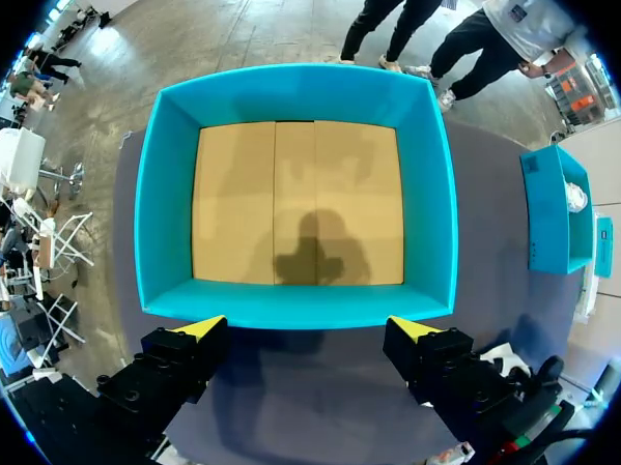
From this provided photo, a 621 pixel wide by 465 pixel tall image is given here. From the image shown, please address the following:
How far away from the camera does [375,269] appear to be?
1.108 feet

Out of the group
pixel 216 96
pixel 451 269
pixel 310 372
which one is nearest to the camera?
pixel 451 269

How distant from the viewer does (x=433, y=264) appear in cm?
24.5

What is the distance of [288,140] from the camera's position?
1.115 ft

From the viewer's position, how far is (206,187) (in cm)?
33.6

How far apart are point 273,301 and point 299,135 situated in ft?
0.861

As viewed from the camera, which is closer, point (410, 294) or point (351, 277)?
point (410, 294)

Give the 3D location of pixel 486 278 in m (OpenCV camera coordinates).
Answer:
(0.375, 0.094, 0.348)

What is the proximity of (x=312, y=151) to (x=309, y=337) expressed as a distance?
0.307 meters

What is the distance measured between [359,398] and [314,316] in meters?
0.287

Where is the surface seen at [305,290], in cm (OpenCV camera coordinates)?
(-0.7, 8.4, 30.9)

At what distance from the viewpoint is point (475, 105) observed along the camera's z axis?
1142mm

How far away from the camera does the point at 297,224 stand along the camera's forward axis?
33.8 cm

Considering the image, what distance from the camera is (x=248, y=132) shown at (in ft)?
1.110

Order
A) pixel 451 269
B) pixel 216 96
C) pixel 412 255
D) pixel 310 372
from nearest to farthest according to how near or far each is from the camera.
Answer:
pixel 451 269, pixel 216 96, pixel 412 255, pixel 310 372

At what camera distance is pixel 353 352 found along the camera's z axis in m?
0.340

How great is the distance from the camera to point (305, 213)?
339 millimetres

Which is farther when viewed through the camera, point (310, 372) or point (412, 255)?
point (310, 372)

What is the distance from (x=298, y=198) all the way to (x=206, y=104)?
8.35 inches

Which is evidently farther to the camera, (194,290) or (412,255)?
(412,255)

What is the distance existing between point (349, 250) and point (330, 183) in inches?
4.28

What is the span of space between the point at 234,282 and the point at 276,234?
4.08 inches

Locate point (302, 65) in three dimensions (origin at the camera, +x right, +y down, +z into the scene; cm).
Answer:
(-0.9, -20.0, 20.7)
